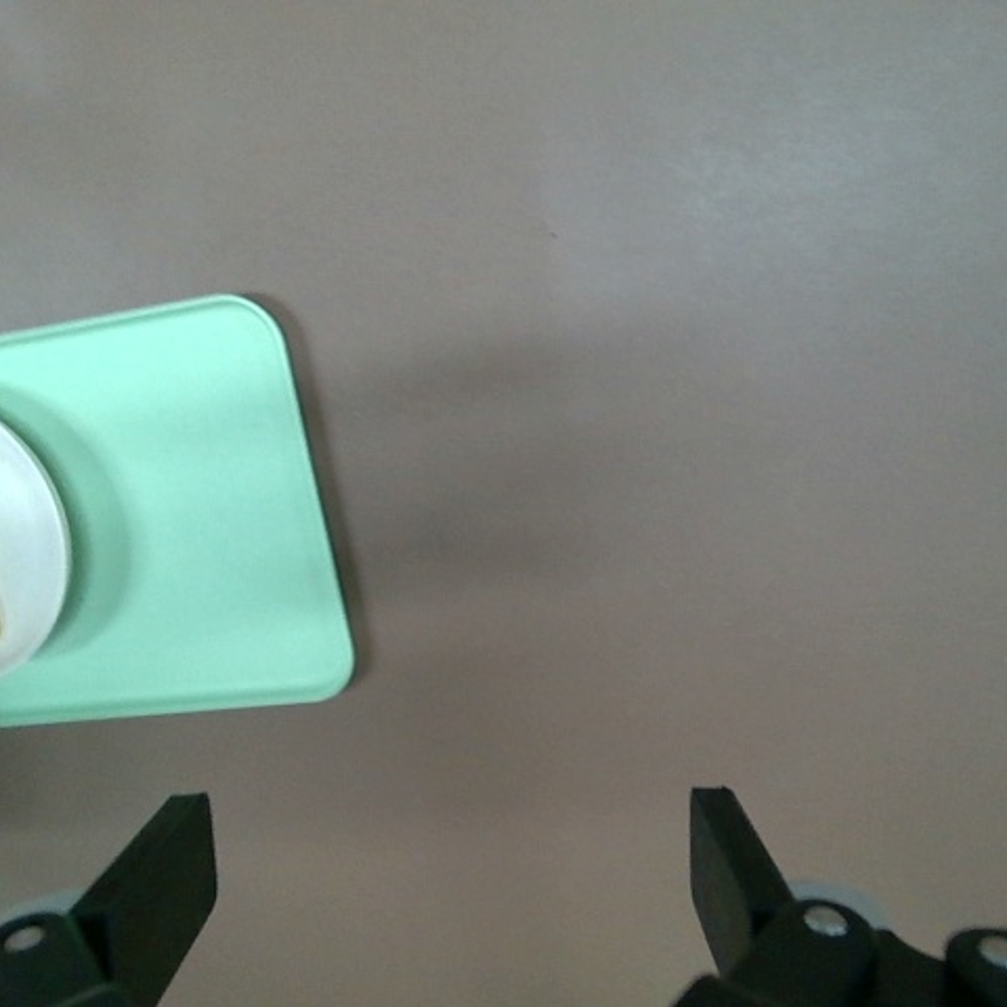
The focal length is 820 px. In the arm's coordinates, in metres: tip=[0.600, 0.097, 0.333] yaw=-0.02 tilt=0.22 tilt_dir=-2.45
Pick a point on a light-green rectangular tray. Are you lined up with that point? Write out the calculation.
Light-green rectangular tray: pixel (158, 414)
Spot straight below the gripper: (577, 462)
Offset right in the picture ≈ -0.263 m
Offset up in the picture ≈ 0.028 m
Picture right, in the arm's axes = (cos(yaw), sin(yaw)) = (cos(-0.02), sin(-0.02)) = (1.000, -0.020)
Picture up, in the arm's axes = (-sin(yaw), cos(yaw)) = (0.020, 1.000)
Move = offset right × picture right + offset up × picture up = -0.263 × (1.000, -0.020) + 0.028 × (0.020, 1.000) = (-0.262, 0.033) m
New position = tip + move = (0.600, 0.097) + (-0.262, 0.033) = (0.338, 0.130) m
Length of the move = √((-0.262)² + 0.033²) = 0.264 m
Lined up (within 0.02 m)? 0.264 ≥ 0.02, so no
